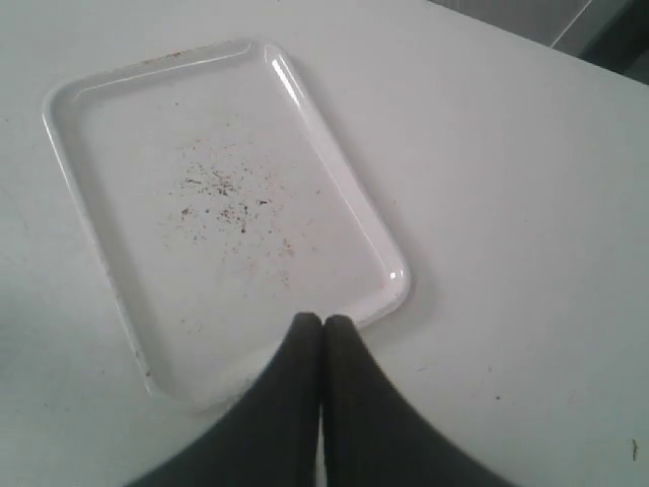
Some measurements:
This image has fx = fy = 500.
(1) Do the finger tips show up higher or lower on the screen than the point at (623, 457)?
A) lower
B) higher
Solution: B)
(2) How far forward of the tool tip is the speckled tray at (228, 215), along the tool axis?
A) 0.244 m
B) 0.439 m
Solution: A)
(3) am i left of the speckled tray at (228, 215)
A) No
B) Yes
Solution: A)
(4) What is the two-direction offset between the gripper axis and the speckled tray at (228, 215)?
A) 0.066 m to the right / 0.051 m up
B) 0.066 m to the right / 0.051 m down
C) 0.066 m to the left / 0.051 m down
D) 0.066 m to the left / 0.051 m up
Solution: C)
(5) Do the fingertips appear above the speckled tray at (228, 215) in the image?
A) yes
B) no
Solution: B)
